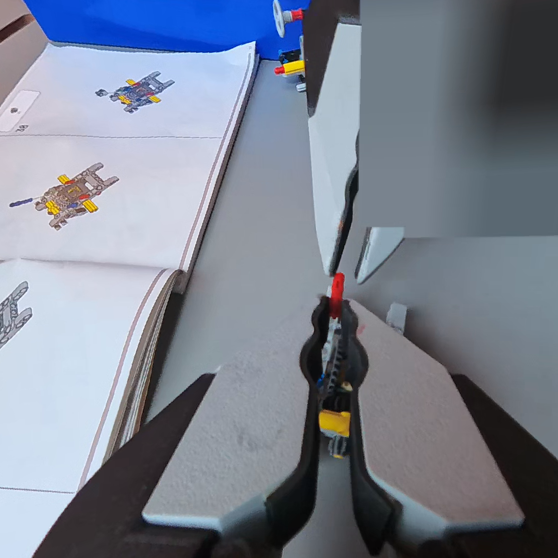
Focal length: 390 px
The range from the camera to pixel (541, 313) is 7.4 inches.
The depth of pixel (281, 202) exceeds that of pixel (419, 280) by 2.2 inches.
Going straight from pixel (44, 397) to pixel (541, 313) covers 9.7 inches.
The z-distance from the camera to pixel (219, 482) is 2.7 inches.
